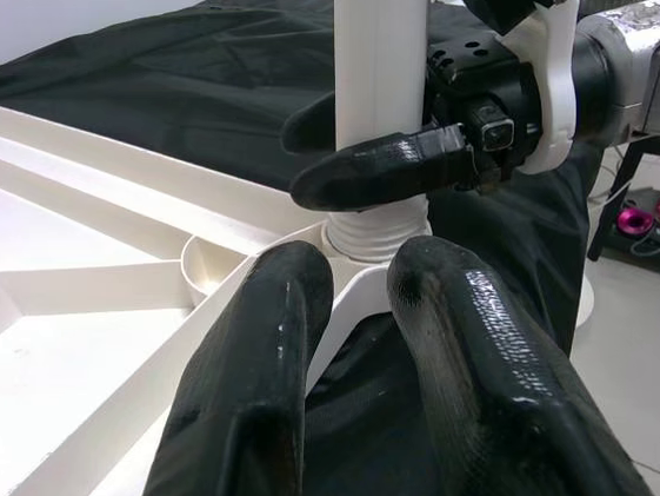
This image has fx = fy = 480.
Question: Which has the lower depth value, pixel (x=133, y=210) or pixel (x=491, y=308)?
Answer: Pixel (x=491, y=308), it seems.

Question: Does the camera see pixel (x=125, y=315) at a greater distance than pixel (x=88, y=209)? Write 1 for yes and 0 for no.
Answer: 0

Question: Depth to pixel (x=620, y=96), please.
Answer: That's 7.9 inches.

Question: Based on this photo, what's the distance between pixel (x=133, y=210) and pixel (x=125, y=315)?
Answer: About 2.6 inches.

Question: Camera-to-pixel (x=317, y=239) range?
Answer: 9.0 inches from the camera.

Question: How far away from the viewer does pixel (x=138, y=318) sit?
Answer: Maybe 9.2 inches.

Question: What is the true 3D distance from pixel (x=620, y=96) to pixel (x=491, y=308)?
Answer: About 7.2 inches.

